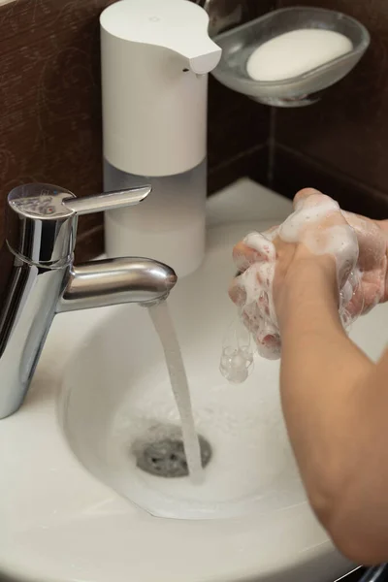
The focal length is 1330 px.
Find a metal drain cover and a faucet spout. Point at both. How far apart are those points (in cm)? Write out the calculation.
Metal drain cover: pixel (168, 457), depth: about 103.9 cm
Faucet spout: pixel (116, 283), depth: about 90.3 cm
Offset across the image: about 13.9 cm
Depth offset = 103.9 - 90.3 = 13.6 cm
Distance = sqrt(offset across the image^2 + depth offset^2) = sqrt(13.9^2 + 13.6^2) = 19.4 cm
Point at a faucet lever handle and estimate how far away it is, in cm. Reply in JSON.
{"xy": [54, 218], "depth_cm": 84.3}
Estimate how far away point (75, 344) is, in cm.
100.9
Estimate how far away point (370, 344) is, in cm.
109.0
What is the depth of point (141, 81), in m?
0.950
